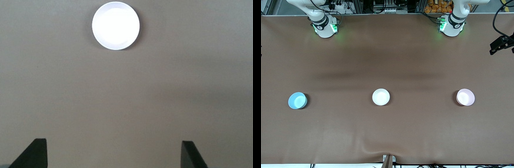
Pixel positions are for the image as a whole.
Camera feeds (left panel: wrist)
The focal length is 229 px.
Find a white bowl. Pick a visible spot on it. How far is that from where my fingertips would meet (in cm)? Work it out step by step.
Where the fingertips would meet: at (114, 153), depth ≈ 16.4 cm
White bowl: at (116, 24), depth ≈ 61.0 cm
Forward = object depth - fingertip depth = 61.0 - 16.4 = 44.6 cm
Right of the fingertips ≈ -2.4 cm
Down from the fingertips ≈ -17.7 cm
Straight-line distance = √(forward² + right² + down²) = √(44.6² + (-2.4)² + (-17.7)²) = 48.0 cm
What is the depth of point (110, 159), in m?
0.687
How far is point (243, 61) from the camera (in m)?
0.620
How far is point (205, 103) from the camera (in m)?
0.644
